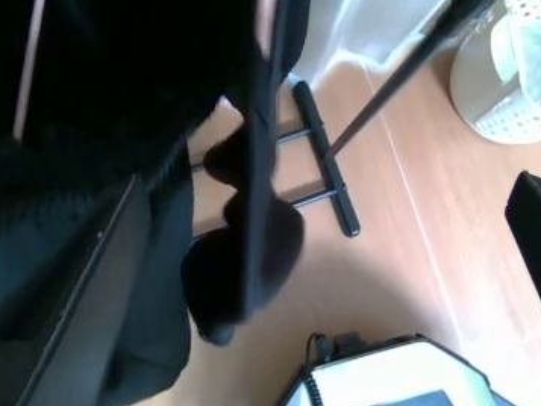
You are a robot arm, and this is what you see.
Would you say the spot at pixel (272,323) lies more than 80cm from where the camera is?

yes

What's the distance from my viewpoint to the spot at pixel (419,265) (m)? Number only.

1.234

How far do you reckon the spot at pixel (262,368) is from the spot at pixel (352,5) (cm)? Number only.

82.1

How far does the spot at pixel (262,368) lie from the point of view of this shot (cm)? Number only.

117.5

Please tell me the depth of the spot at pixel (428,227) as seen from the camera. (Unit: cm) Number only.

124.8

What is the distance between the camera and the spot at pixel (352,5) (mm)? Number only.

925

